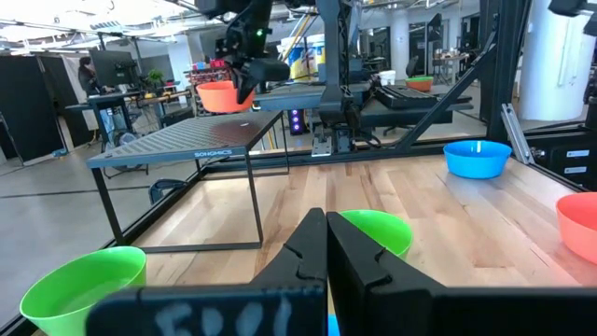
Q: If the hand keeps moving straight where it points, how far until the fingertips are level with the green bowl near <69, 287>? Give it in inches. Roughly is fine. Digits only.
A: 6
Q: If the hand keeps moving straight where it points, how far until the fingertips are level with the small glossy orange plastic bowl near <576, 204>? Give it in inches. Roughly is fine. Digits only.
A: 9
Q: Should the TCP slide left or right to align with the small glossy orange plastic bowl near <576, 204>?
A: right
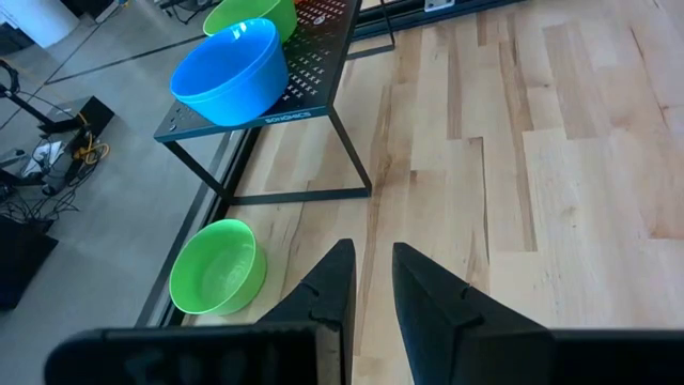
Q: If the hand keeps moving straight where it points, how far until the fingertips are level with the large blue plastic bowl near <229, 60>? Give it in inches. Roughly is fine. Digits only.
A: 12
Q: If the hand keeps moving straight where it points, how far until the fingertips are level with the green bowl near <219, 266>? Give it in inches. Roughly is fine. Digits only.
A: 12
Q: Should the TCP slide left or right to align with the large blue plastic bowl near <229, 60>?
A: left
